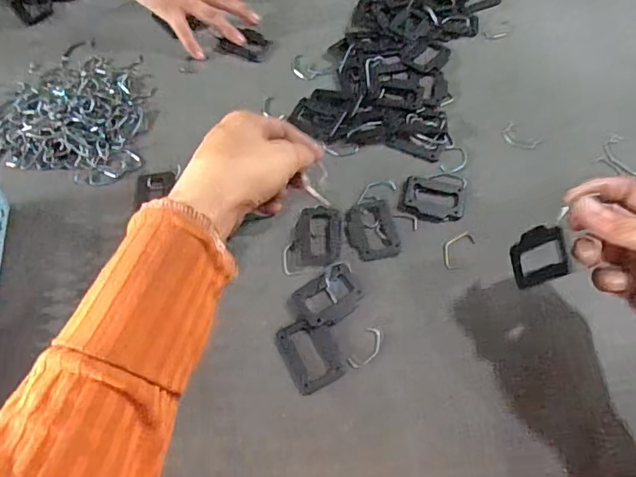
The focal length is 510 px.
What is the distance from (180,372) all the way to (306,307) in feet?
0.481

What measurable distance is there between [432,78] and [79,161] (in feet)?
1.151

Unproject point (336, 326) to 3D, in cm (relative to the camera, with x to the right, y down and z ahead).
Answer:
(1.4, 6.6, 37.7)

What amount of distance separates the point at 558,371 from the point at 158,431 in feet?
0.901

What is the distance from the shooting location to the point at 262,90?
51.3cm

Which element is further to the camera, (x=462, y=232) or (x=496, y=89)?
(x=496, y=89)

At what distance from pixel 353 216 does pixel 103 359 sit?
25.0cm

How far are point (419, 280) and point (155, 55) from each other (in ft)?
1.229

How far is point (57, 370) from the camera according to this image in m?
0.221

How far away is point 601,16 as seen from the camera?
0.559m

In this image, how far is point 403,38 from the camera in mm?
540

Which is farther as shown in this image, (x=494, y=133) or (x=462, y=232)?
(x=494, y=133)

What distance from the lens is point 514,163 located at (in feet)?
1.495

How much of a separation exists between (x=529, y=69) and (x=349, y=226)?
267 millimetres

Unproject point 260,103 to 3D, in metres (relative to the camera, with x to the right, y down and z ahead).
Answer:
(-0.057, -0.134, 0.504)

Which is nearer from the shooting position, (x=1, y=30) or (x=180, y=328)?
(x=180, y=328)

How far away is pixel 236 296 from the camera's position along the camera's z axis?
0.387 meters

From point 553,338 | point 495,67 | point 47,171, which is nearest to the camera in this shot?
point 553,338

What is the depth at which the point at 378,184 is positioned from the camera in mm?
445

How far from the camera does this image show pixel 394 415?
344 mm

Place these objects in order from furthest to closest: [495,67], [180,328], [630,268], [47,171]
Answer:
[495,67] > [47,171] > [630,268] > [180,328]

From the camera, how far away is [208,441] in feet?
1.096

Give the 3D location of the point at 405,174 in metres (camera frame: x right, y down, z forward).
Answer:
(0.078, -0.057, 0.450)
